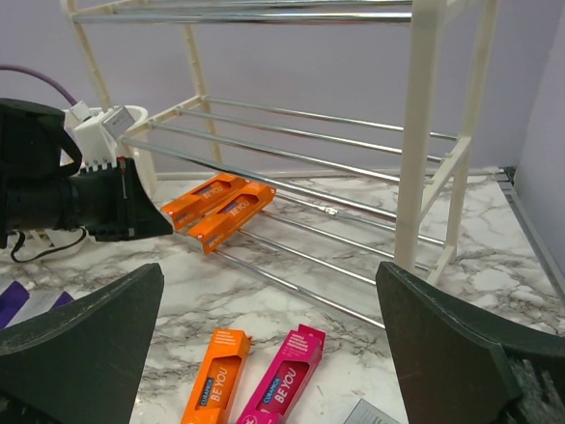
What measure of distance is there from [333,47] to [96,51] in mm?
460

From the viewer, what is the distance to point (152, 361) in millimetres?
467

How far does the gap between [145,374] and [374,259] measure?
0.349 meters

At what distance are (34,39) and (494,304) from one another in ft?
3.023

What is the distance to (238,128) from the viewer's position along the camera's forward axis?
78.6 cm

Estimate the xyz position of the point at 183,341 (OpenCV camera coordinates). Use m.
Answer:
(-0.129, 0.168, 0.487)

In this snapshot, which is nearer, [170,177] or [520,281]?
[520,281]

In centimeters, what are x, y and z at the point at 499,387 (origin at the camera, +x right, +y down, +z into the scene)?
(3.7, 3.0, 6.3)

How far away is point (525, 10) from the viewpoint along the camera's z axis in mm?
588

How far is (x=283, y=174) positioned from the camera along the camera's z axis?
817mm

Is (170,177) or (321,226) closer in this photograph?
(321,226)

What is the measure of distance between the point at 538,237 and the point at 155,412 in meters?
0.596

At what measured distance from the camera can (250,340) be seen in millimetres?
463

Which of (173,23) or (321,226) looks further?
(321,226)

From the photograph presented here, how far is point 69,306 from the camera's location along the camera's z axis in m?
0.100

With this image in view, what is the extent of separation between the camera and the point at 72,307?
0.322 feet

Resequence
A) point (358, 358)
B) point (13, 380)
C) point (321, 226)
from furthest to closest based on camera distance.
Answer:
point (321, 226) > point (358, 358) > point (13, 380)

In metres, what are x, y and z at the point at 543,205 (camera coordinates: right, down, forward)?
(0.440, -0.011, 0.633)

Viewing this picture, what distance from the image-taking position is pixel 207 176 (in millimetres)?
834

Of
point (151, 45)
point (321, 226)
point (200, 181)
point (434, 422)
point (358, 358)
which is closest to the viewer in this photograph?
point (434, 422)

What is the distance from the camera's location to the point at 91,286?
23.20 inches

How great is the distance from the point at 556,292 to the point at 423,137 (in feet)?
1.190

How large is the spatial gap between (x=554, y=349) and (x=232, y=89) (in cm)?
73.8
